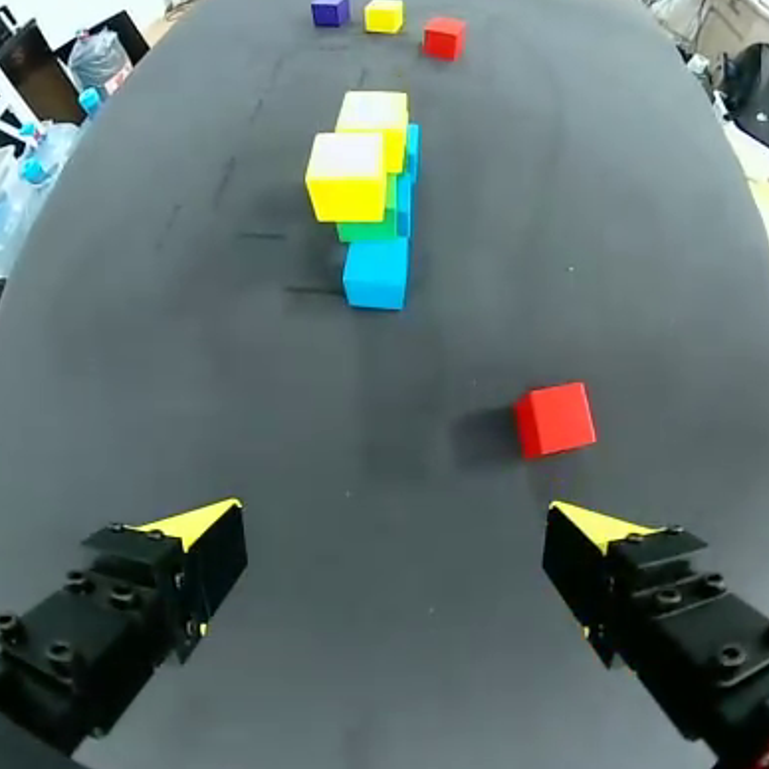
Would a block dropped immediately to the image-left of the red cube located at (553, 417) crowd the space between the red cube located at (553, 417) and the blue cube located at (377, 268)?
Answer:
yes
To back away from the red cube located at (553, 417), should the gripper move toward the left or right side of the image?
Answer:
left
